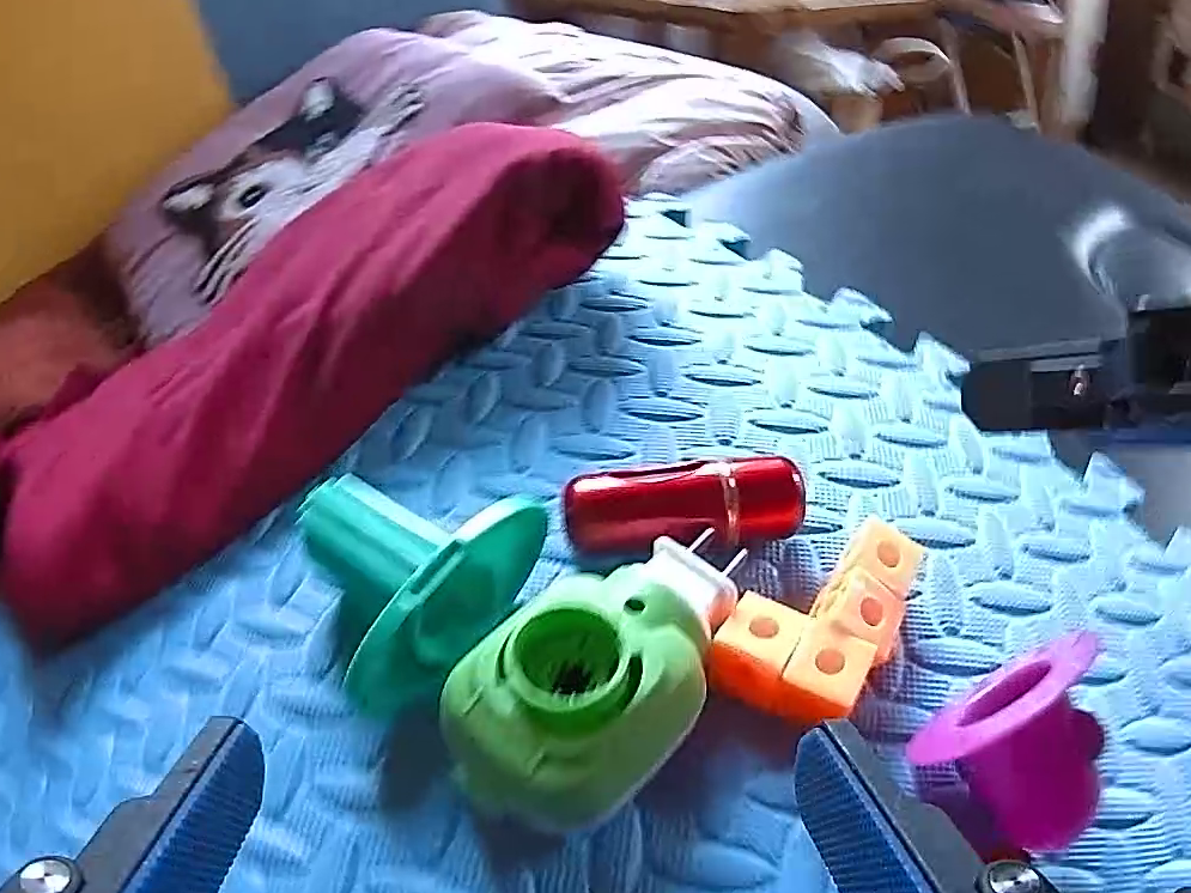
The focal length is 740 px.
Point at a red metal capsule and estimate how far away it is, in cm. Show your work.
Pixel: (742, 499)
Opposite edges: (564, 513), (804, 497)
Size in the image = √((804 − 564)² + (513 − 497)²) = 241 px
Real size ≈ 7.2 cm
Depth = focal length × real size ÷ size in the image = 740 × 7.2 ÷ 241 = 22.1 cm
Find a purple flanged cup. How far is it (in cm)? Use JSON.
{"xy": [1014, 731], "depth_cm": 12.5}
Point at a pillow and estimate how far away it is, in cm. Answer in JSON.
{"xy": [383, 89], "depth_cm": 55.6}
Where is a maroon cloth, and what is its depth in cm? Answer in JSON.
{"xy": [429, 251], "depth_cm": 26.6}
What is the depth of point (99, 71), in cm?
59.1
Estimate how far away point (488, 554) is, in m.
0.198
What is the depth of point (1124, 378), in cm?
10.3
